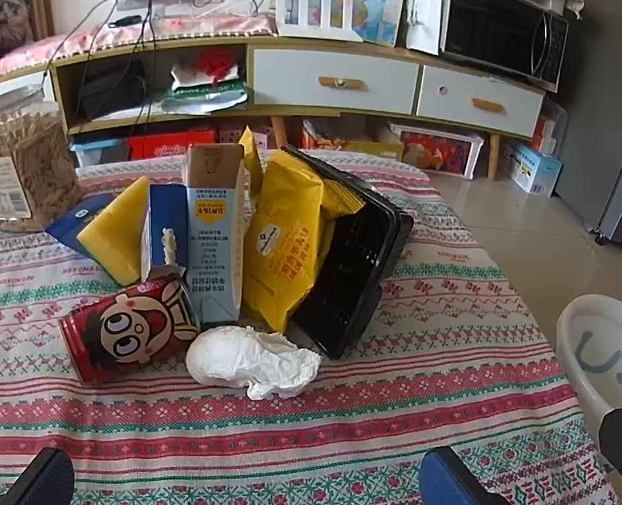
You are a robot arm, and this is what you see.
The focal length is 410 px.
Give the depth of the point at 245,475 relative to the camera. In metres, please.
Somewhere near 0.208 metres.
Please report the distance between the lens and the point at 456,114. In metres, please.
It's roughly 1.262 metres from the lens.
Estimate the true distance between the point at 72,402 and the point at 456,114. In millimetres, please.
Estimated: 1344 millimetres.
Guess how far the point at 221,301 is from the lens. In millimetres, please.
267 millimetres from the camera.
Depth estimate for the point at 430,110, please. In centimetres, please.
Maybe 124.5 centimetres.
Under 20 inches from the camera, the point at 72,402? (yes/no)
Yes.
